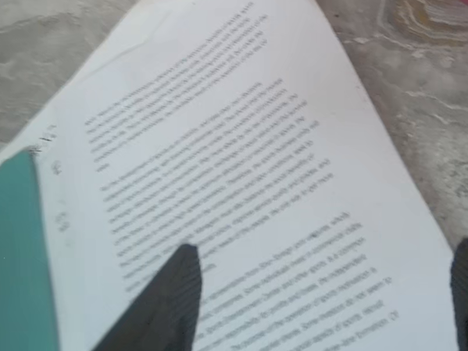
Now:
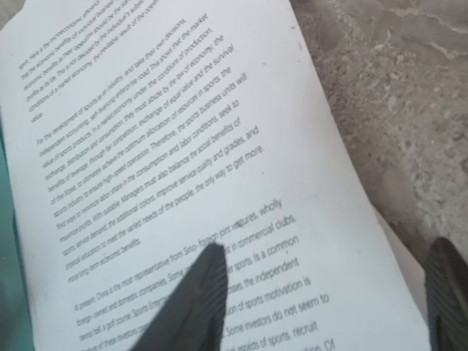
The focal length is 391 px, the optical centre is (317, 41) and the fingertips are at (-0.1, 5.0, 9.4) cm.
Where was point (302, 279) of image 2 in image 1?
[369, 269]
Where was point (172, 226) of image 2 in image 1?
[248, 247]
